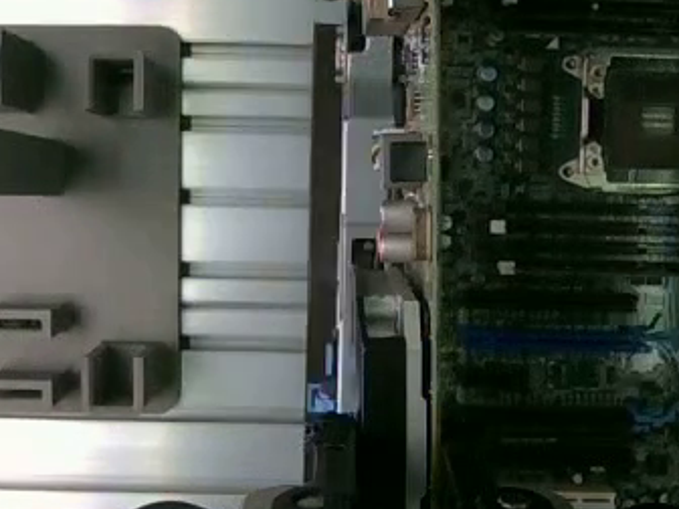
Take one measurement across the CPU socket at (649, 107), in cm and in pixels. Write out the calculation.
Real size: about 7.2 cm
Opposite edges: (649, 51), (649, 188)
Size in the image = 188 - 51 = 137 px
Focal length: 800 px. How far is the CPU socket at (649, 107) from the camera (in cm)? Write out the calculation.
Depth = focal length * real size / size in the image = 800 * 7.2 / 137 = 42.0 cm
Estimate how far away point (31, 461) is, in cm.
43.5
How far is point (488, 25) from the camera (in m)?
0.412
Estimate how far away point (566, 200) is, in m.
0.416
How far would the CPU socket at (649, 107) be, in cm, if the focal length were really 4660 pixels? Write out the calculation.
Depth = focal length * real size / size in the image = 4660 * 7.2 / 137 = 244.9 cm
